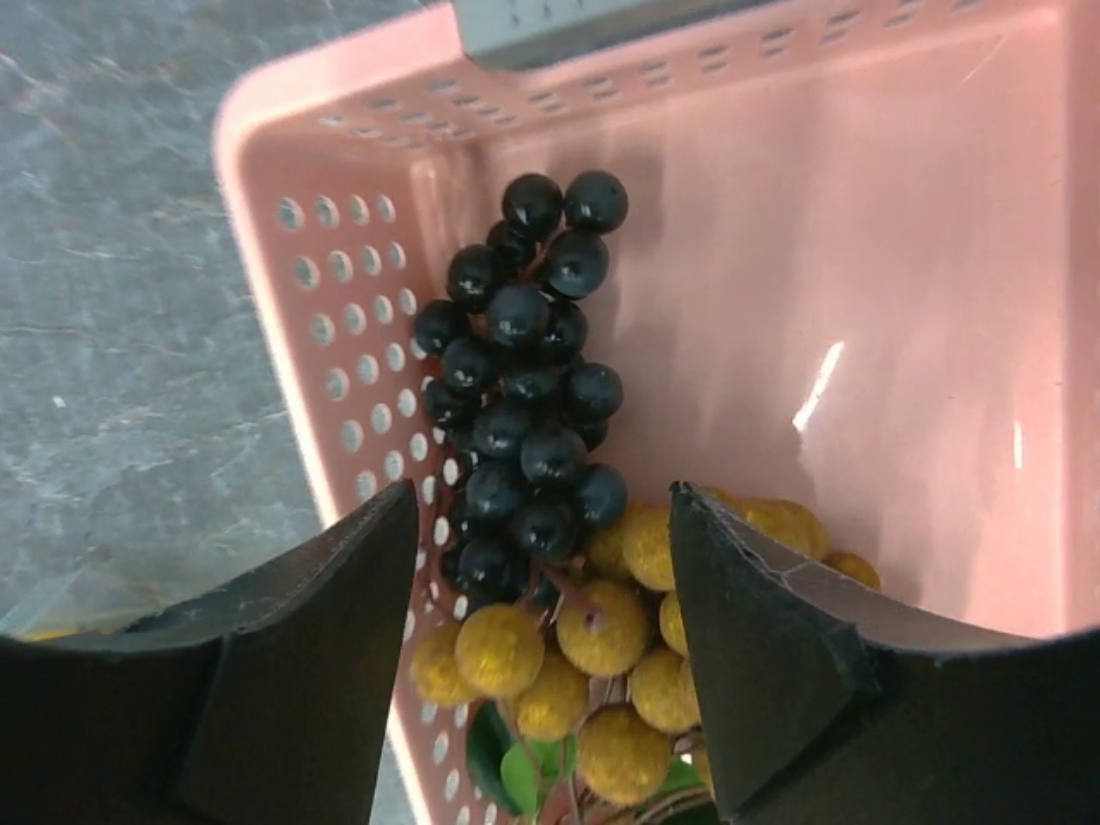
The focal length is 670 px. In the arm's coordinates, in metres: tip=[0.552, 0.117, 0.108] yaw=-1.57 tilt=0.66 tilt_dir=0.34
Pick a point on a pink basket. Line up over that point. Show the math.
Pink basket: at (846, 313)
Where the gripper would land: (577, 438)
Offset right in the image ≈ 0.073 m
Offset up in the image ≈ 0.031 m
Image right, in the arm's axes = (cos(yaw), sin(yaw)) = (cos(-1.57), sin(-1.57)) = (0.001, -1.000)
Image up, in the arm's axes = (-sin(yaw), cos(yaw)) = (1.000, 0.001)
Move = offset right × image right + offset up × image up = 0.073 × (0.001, -1.000) + 0.031 × (1.000, 0.001) = (0.031, -0.073) m
Goal = tip + move = (0.552, 0.117) + (0.031, -0.073) = (0.583, 0.044) m
Distance to move = √(0.031² + (-0.073)²) = 0.079 m
Lined up before the move (within 0.02 m)? 0.079 ≥ 0.02, so no
